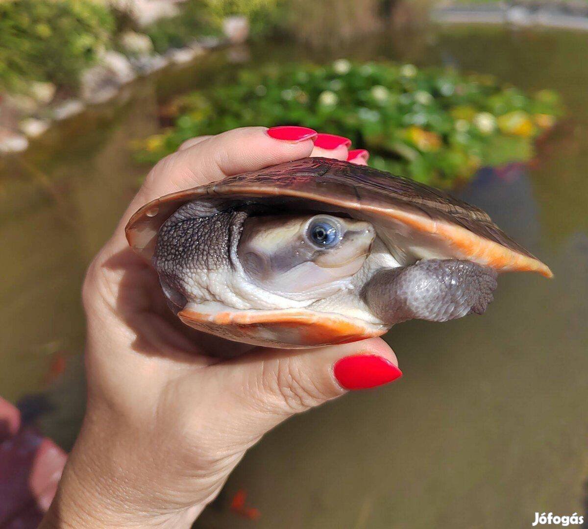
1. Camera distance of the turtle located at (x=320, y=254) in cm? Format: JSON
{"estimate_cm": 20.3}
